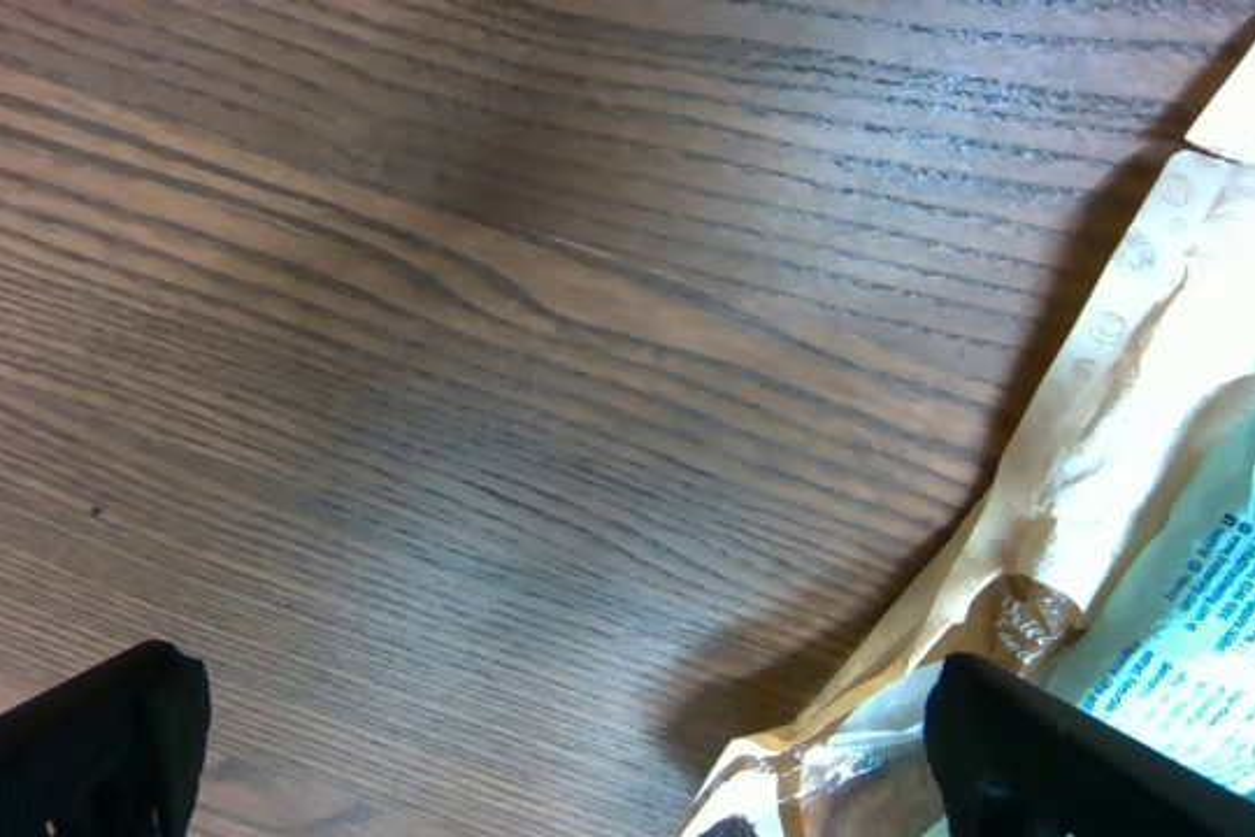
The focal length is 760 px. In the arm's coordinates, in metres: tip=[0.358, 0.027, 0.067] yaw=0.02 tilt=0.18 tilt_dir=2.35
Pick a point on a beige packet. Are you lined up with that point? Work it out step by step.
Beige packet: pixel (1177, 352)
Spot straight below the gripper: (598, 468)
Offset right in the picture ≈ 0.099 m
Offset up in the picture ≈ 0.034 m
Picture right, in the arm's axes = (cos(yaw), sin(yaw)) = (cos(0.02), sin(0.02)) = (1.000, 0.020)
Picture up, in the arm's axes = (-sin(yaw), cos(yaw)) = (-0.020, 1.000)
Move = offset right × picture right + offset up × picture up = 0.099 × (1.000, 0.020) + 0.034 × (-0.020, 1.000) = (0.098, 0.036) m
Target = tip + move = (0.358, 0.027) + (0.098, 0.036) = (0.456, 0.063) m
Length of the move = √(0.098² + 0.036²) = 0.104 m
Lined up (within 0.02 m)? 0.104 ≥ 0.02, so no
